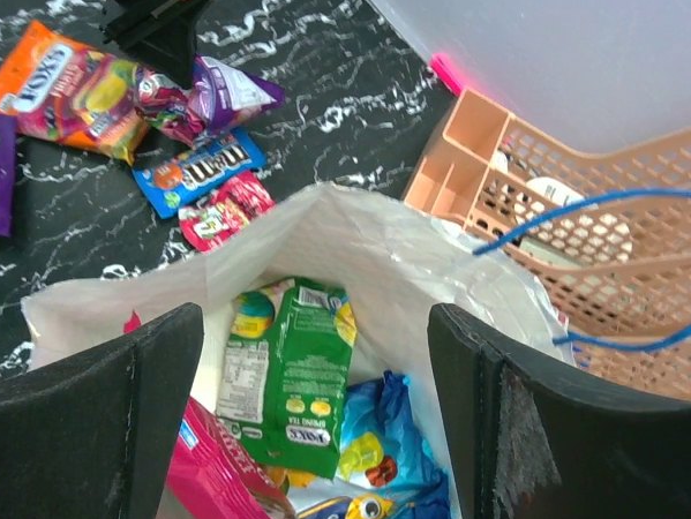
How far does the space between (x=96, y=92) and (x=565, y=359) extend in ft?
1.669

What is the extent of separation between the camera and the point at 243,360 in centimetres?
43.0

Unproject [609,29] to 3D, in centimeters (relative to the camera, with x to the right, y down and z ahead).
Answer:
(28.3, -24.7, 48.4)

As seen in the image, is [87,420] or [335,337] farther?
[335,337]

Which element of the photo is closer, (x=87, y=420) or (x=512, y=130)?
(x=87, y=420)

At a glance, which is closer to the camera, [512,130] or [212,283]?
[212,283]

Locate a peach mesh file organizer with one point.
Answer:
(600,210)

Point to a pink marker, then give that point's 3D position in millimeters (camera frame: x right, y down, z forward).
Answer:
[444,70], at (140, -266, 639)

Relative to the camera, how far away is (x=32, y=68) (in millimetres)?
487

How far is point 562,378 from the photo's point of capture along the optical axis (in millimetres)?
83

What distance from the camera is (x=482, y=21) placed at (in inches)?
22.64

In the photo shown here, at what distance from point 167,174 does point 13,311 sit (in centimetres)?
19.8

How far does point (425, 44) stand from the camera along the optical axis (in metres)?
0.646

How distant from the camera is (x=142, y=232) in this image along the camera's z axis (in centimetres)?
47.7

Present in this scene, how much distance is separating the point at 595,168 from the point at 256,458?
19.69 inches

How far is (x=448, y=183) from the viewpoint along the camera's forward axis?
22.18 inches

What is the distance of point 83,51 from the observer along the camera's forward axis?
0.501 m

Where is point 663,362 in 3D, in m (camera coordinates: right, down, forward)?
(0.274, 0.089, 0.388)

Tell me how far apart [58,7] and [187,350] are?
592 mm

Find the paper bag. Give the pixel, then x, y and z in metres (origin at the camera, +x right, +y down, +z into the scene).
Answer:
(352, 234), at (0.004, -0.016, 0.287)
